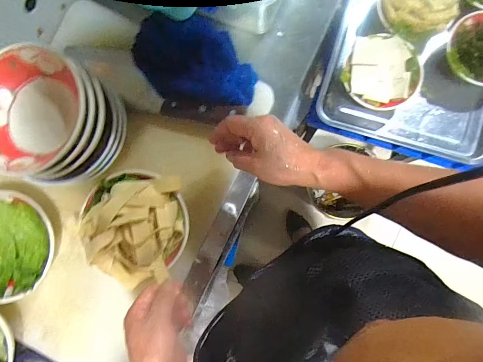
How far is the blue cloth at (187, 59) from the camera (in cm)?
42.6
